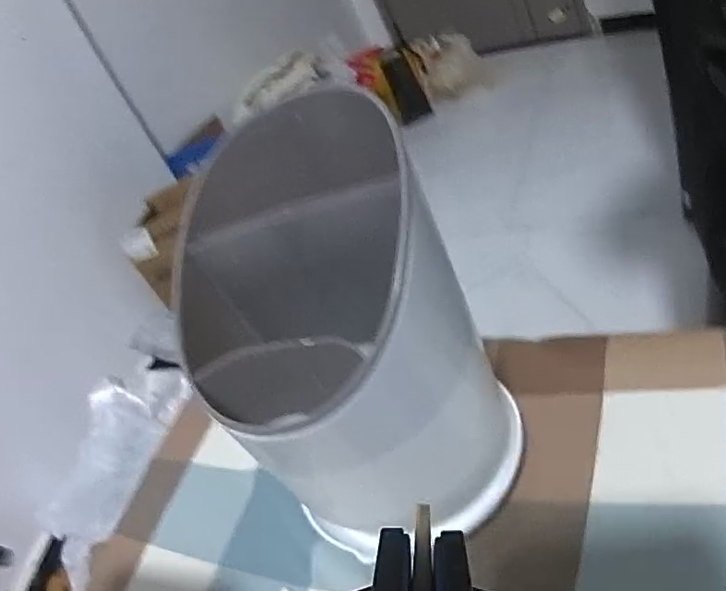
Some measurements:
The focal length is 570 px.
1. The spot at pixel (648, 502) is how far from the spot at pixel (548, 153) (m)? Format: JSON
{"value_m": 1.3}
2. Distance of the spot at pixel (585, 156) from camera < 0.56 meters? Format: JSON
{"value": false}
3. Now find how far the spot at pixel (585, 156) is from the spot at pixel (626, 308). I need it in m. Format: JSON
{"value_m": 0.6}
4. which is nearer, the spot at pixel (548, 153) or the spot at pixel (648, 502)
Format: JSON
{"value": "spot at pixel (648, 502)"}
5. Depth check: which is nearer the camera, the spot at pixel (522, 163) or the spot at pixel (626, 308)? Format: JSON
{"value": "spot at pixel (626, 308)"}
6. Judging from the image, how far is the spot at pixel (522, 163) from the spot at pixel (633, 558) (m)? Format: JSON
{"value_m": 1.3}
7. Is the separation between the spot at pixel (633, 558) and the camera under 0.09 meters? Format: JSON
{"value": false}
